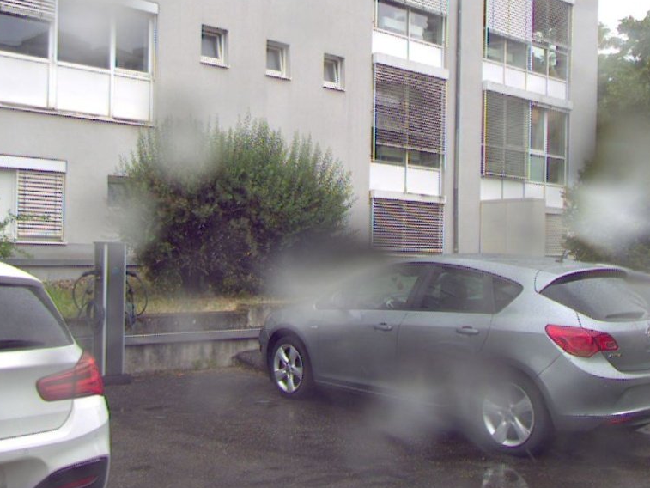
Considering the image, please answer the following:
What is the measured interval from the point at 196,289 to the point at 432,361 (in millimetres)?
5680

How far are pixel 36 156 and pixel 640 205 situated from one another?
13.7m

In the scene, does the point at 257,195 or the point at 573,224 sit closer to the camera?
the point at 257,195

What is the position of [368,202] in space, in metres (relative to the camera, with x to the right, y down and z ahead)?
(1.01, -0.96, 20.33)

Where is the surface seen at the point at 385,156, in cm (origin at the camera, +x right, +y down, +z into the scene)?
(146, -204, 2083)

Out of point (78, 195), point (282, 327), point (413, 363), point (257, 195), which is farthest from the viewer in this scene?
point (78, 195)

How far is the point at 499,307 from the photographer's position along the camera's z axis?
670 centimetres

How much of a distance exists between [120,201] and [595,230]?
13370 millimetres

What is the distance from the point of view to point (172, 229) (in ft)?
38.3

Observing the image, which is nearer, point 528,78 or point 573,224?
point 573,224

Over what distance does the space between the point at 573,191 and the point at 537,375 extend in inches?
673

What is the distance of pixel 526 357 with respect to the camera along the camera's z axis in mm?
6441

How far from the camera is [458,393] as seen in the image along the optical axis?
6.89 metres

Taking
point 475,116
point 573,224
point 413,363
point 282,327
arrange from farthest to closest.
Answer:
1. point 475,116
2. point 573,224
3. point 282,327
4. point 413,363

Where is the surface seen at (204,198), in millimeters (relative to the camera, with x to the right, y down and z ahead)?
(-1670, -594, 11593)

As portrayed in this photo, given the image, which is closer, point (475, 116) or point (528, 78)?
point (475, 116)

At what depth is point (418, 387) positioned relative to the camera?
7.25 meters

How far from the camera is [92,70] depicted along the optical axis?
15.4m

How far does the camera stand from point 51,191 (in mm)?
14781

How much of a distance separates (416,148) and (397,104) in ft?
5.87

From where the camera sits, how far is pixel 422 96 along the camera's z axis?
73.0ft

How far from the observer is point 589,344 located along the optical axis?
633 cm

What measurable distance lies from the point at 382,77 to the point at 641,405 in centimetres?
1543
